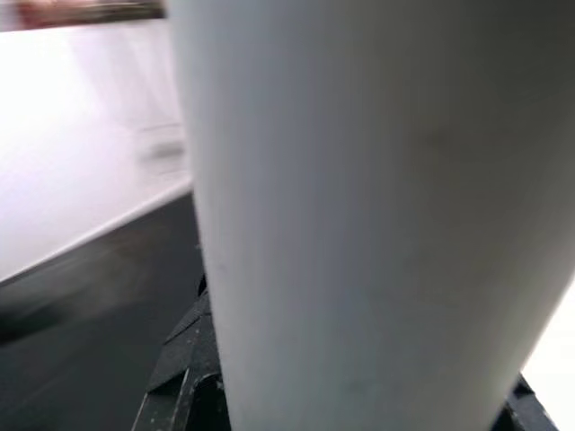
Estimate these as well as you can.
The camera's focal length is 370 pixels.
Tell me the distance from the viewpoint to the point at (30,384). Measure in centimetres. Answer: 22.6 centimetres.
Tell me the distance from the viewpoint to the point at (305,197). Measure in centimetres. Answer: 4.7 centimetres.
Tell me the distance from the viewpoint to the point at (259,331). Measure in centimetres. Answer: 6.0 centimetres.
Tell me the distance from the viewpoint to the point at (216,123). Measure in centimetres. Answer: 5.0 centimetres.
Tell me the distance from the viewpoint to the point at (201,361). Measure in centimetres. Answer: 6.6 centimetres.
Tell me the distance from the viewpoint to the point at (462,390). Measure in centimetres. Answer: 6.1 centimetres.
